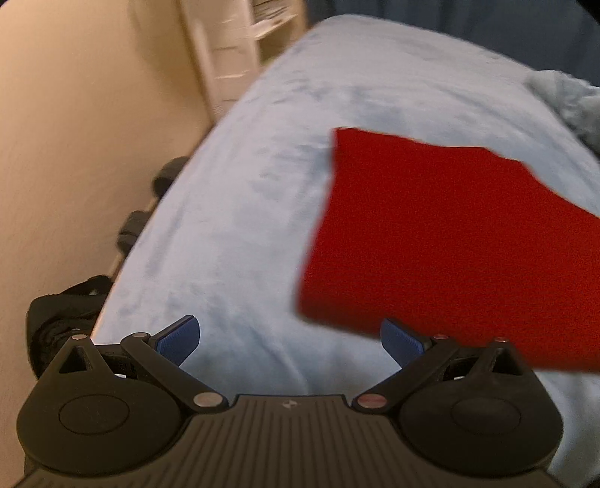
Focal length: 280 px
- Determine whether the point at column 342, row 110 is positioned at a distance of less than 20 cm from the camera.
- No
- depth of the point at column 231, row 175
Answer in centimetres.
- 37.1 cm
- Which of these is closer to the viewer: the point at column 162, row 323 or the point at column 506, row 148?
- The point at column 162, row 323
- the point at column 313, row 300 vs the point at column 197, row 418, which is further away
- The point at column 313, row 300
